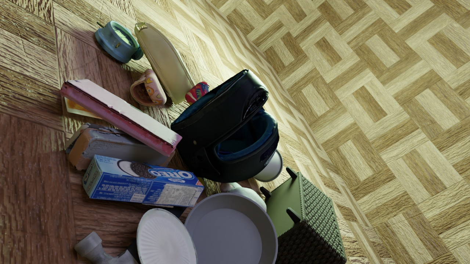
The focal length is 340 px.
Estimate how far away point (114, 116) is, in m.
0.638
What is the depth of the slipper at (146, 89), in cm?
88.4
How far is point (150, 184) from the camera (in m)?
0.608
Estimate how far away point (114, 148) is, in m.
0.627
